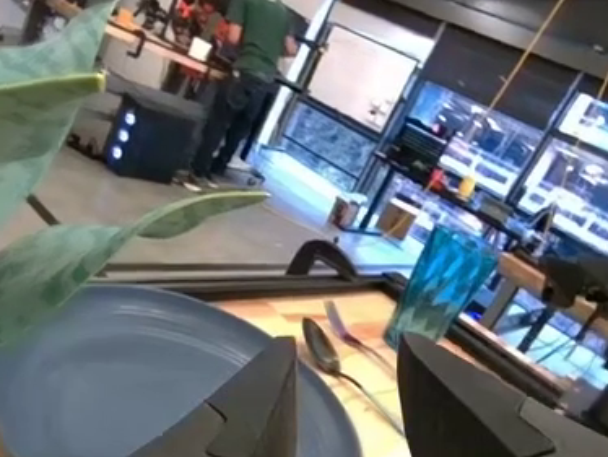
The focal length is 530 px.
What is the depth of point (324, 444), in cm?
41.0
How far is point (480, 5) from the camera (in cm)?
451.7
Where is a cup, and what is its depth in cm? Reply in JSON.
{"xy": [457, 262], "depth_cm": 62.5}
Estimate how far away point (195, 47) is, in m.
3.48
